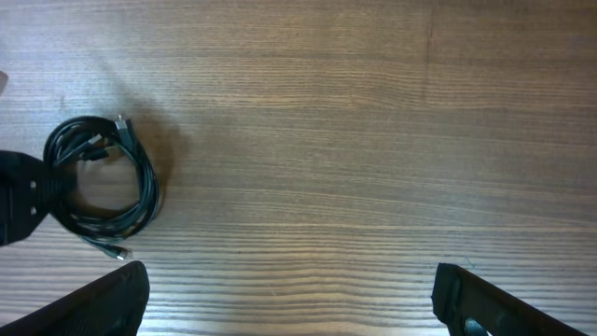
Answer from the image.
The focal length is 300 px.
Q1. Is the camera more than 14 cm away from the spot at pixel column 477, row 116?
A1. yes

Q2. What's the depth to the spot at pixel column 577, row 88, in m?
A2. 0.303 m

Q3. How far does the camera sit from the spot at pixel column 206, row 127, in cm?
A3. 31.1 cm

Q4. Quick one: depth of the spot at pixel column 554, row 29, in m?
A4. 0.303 m

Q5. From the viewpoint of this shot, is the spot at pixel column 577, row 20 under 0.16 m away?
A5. no

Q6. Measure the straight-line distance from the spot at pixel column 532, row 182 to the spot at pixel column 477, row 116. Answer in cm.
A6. 8.8 cm

